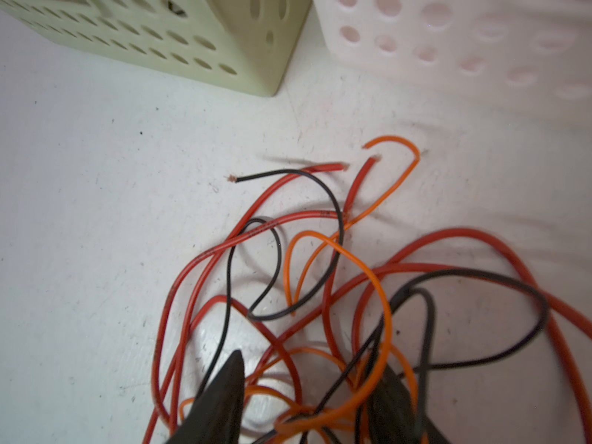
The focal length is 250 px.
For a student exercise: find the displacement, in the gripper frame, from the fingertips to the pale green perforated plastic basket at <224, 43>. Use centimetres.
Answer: left: 2.6 cm; up: 10.1 cm; forward: 4.8 cm
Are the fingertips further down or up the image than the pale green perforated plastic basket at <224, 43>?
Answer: down
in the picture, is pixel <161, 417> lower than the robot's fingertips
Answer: yes
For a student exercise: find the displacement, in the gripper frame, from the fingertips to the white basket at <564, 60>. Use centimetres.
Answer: right: 7.3 cm; up: 9.3 cm; forward: 1.6 cm
